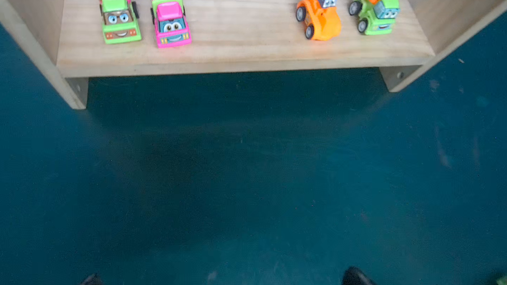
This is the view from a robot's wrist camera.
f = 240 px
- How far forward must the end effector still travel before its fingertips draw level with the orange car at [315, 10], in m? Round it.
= 0.19
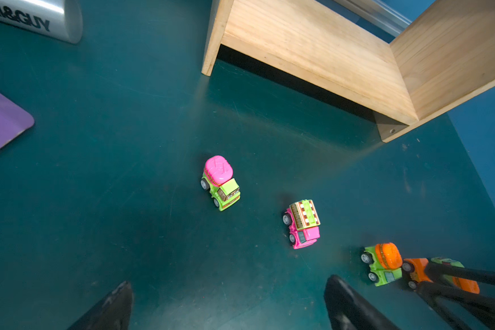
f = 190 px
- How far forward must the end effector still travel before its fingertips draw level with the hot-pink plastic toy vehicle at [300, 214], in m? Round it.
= 0.11
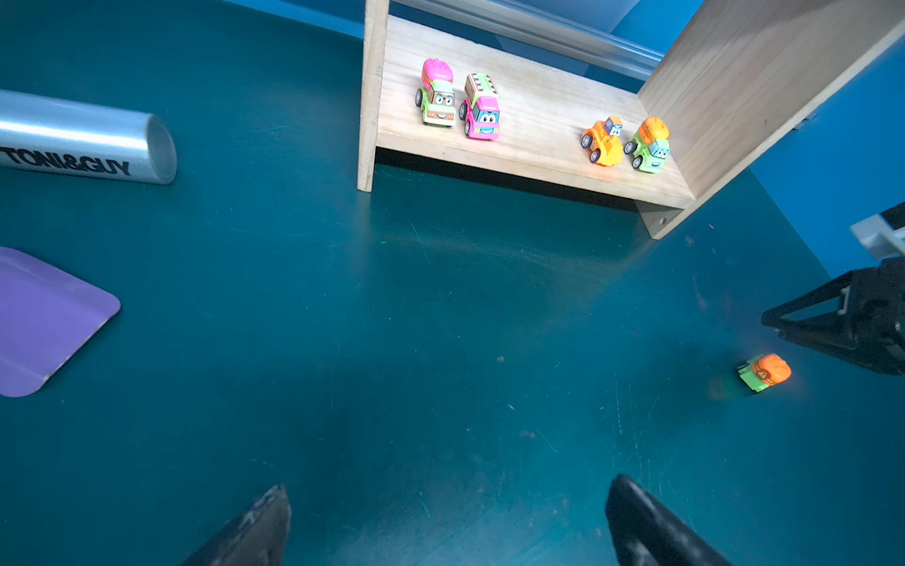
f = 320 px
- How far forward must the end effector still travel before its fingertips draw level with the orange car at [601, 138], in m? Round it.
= 0.31
